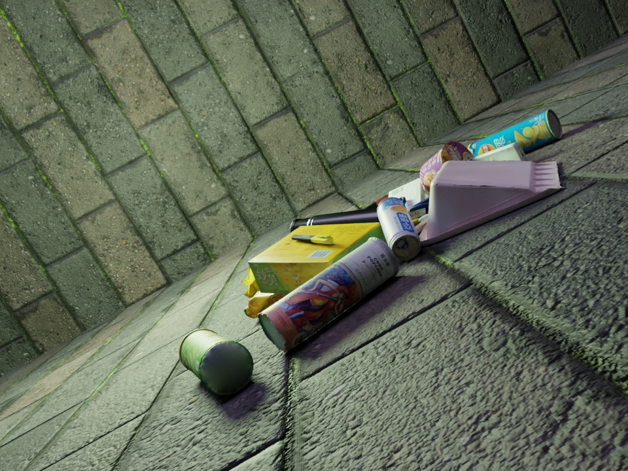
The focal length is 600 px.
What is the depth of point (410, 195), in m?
1.353
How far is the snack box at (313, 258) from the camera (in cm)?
109.6
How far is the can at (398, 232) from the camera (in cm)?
102.9
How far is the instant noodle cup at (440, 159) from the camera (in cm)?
138.4
